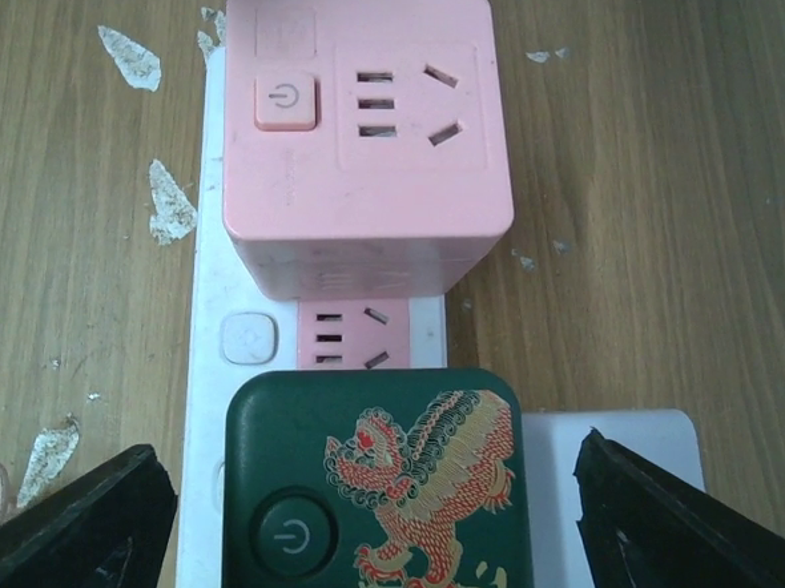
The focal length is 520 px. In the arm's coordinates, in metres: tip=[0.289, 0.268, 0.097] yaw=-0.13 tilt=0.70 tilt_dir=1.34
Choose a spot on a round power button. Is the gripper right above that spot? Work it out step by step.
Round power button: at (294, 531)
Going straight down, the gripper lands at: (374, 472)
Gap right in the image: about -0.015 m
Gap up in the image: about -0.009 m
Image right, in the arm's axes = (cos(yaw), sin(yaw)) = (cos(-0.13), sin(-0.13)) = (0.992, -0.130)
Image up, in the arm's axes = (-sin(yaw), cos(yaw)) = (0.130, 0.992)
Move = gap right * image right + gap up * image up = -0.015 * (0.992, -0.130) + (-0.009) * (0.130, 0.992) = (-0.016, -0.007) m
Target = tip + move = (0.289, 0.268) + (-0.016, -0.007) = (0.273, 0.261) m
Length of the move = sqrt((-0.016)^2 + (-0.007)^2) = 0.017 m
Lined up (within 0.02 m)? 0.017 < 0.02, so yes
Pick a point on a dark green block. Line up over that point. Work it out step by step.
Dark green block: at (413, 483)
Going straight down, the gripper lands at: (374, 472)
Gap right in the image: about 0.006 m
Gap up in the image: about -0.002 m
Image right, in the arm's axes = (cos(yaw), sin(yaw)) = (cos(-0.13), sin(-0.13)) = (0.992, -0.130)
Image up, in the arm's axes = (-sin(yaw), cos(yaw)) = (0.130, 0.992)
Move = gap right * image right + gap up * image up = 0.006 * (0.992, -0.130) + (-0.002) * (0.130, 0.992) = (0.006, -0.003) m
Target = tip + move = (0.289, 0.268) + (0.006, -0.003) = (0.295, 0.265) m
Length of the move = sqrt(0.006^2 + (-0.003)^2) = 0.007 m
Lined up already (within 0.02 m)? 0.007 < 0.02, so yes
